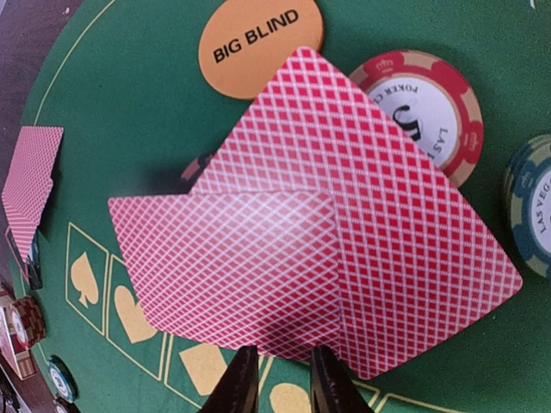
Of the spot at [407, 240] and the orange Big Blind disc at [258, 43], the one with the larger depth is the orange Big Blind disc at [258, 43].
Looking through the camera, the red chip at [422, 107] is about 6.4 cm away.
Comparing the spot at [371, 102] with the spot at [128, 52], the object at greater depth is the spot at [128, 52].
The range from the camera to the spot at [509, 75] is 6.7 cm.
